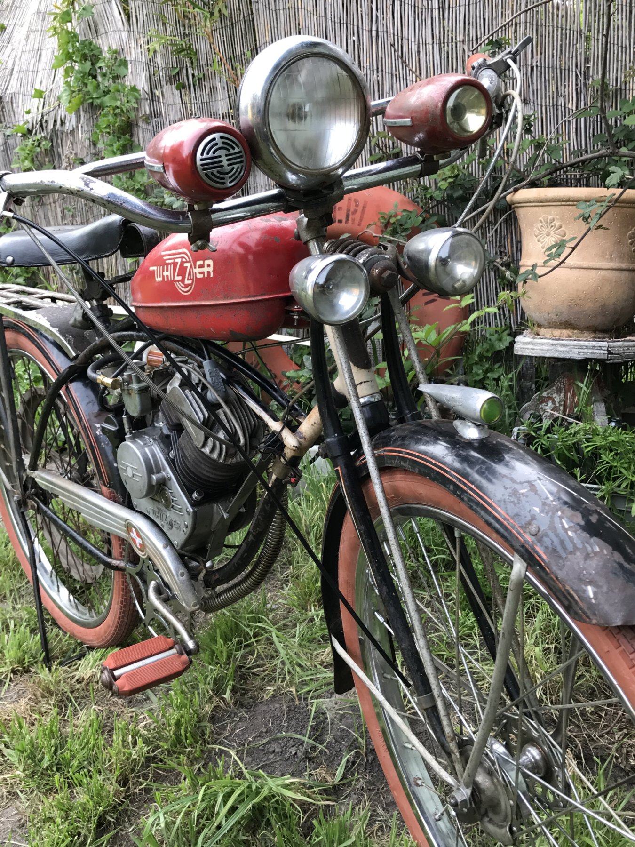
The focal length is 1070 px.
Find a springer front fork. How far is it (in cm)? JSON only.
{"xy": [361, 518], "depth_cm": 119.9}
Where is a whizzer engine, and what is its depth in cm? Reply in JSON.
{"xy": [185, 451], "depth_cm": 144.8}
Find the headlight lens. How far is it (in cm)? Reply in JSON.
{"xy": [304, 112], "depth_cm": 108.7}
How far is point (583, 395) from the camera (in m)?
1.961
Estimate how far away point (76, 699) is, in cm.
167.7
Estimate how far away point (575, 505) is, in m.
1.047
